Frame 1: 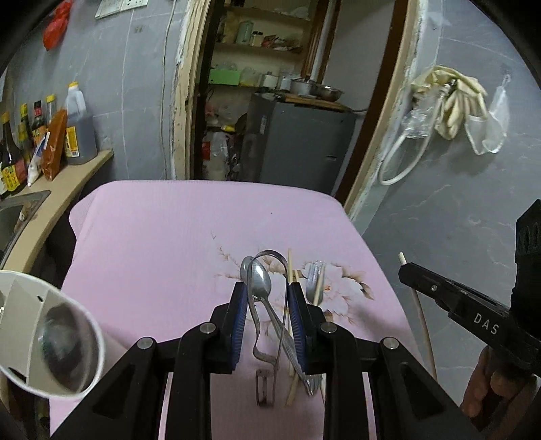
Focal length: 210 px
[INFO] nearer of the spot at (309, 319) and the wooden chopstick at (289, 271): The spot at (309, 319).
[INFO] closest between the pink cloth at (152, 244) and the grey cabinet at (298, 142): The pink cloth.
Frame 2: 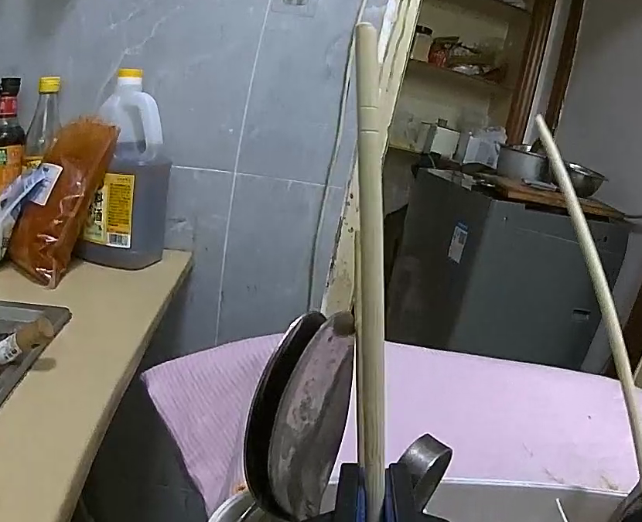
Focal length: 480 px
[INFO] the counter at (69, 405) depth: 310mm.
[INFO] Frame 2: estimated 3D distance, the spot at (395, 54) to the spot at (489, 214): 547mm.
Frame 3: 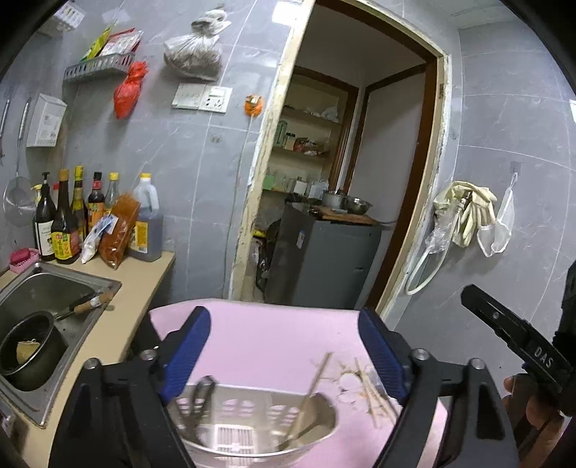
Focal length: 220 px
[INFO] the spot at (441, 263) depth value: 803mm.
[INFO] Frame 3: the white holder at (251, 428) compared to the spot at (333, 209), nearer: The white holder at (251, 428).
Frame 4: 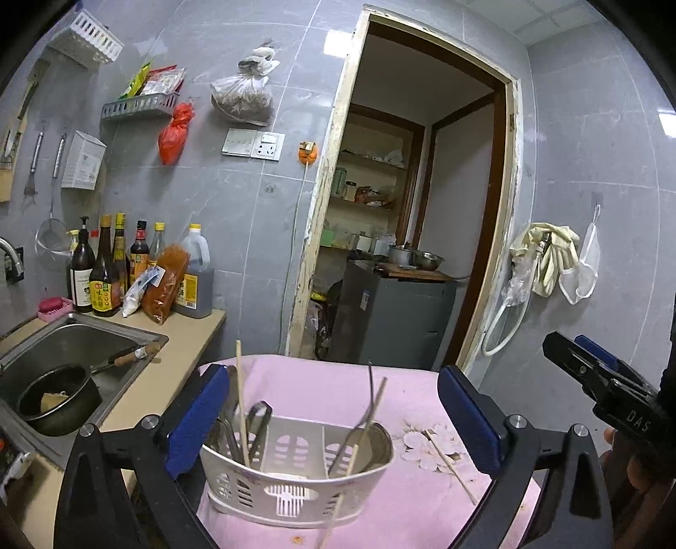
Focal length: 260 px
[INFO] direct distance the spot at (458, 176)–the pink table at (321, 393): 1541mm.
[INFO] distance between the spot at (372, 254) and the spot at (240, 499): 1933mm.
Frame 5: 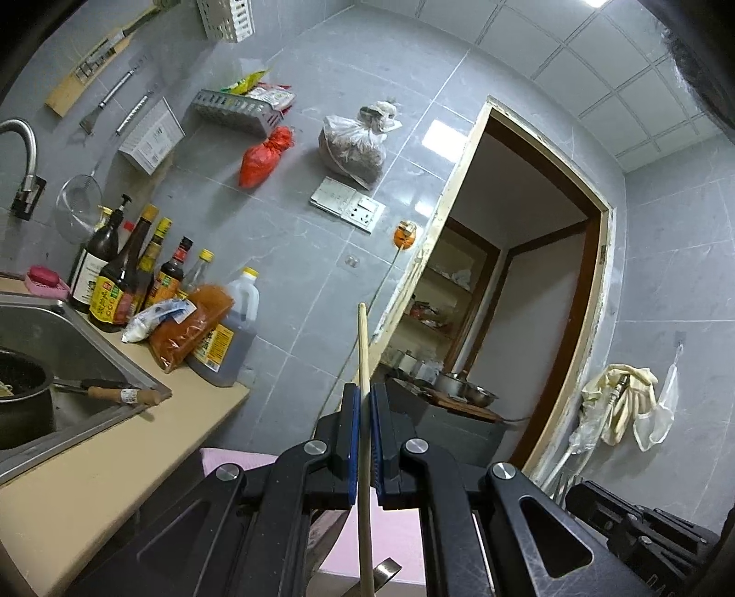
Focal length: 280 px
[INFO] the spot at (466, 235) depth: 2010mm.
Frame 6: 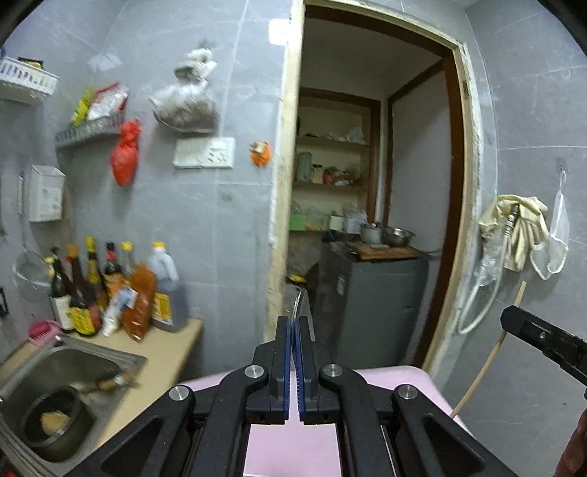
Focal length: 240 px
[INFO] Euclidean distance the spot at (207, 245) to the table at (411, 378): 650mm.
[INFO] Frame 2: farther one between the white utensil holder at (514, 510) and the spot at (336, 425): The white utensil holder at (514, 510).
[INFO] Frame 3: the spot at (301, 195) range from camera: 1928mm.
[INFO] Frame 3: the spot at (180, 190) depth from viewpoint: 605mm.
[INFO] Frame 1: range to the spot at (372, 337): 220mm.
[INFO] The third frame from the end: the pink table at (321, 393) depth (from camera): 457mm.
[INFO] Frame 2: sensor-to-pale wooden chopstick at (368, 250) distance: 111mm.
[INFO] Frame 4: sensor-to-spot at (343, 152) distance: 1835mm.
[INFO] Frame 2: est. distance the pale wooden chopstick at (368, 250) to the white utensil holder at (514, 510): 115mm.
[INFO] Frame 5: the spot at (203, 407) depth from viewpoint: 407mm.
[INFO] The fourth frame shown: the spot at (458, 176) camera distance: 1388mm.
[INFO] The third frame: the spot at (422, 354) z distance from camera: 72mm.
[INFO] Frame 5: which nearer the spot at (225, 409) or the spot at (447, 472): The spot at (447, 472).
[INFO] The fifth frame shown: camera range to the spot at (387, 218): 666mm.
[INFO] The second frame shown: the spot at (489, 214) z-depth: 1057mm.
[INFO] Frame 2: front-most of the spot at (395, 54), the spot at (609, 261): The spot at (395, 54).
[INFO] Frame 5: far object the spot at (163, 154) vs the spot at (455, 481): The spot at (163, 154).
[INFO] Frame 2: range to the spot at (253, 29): 587mm.
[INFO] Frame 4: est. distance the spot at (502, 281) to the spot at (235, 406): 1010mm.
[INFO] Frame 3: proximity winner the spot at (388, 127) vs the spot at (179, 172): The spot at (179, 172).
